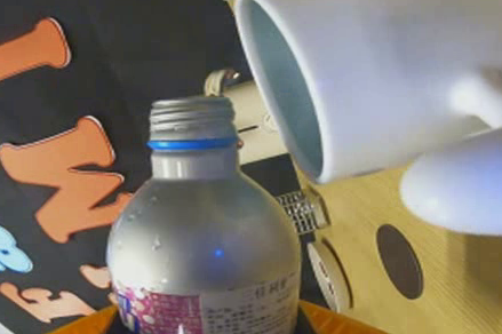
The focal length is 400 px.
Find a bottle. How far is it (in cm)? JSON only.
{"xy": [205, 239], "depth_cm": 9.9}
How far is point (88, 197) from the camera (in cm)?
75.6
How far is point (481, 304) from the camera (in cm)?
17.9
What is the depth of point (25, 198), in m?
0.76
